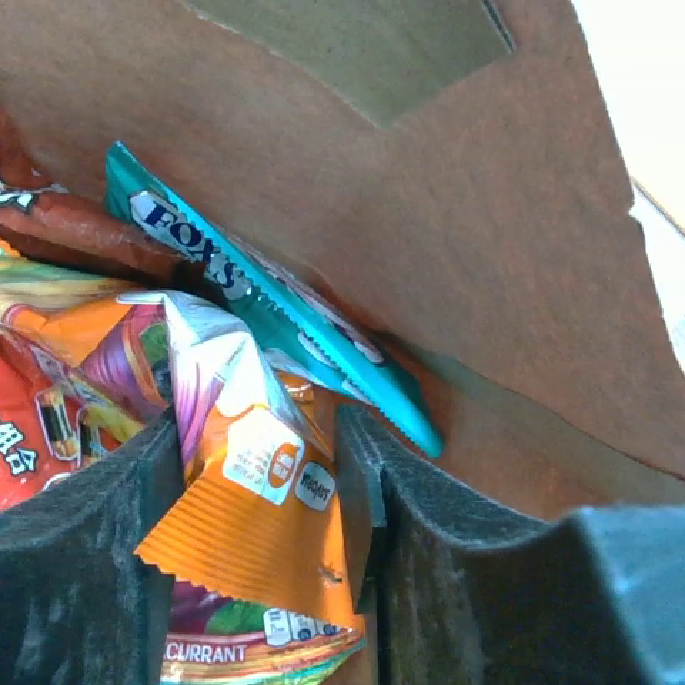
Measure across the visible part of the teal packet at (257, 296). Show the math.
Actual span ≈ 13.1 cm
Edges: (106, 164), (438, 454)
Span in the image = √((438 - 106)² + (454 - 164)²) = 441 px
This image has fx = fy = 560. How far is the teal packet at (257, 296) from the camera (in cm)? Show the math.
Distance from the camera = focal length · actual span / span in the image = 560 · 13.1 / 441 = 16.6 cm
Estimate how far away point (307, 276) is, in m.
0.177
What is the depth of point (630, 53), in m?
0.398
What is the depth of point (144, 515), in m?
0.076
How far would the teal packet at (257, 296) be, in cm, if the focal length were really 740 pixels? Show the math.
Distance from the camera = focal length · actual span / span in the image = 740 · 13.1 / 441 = 22.0 cm
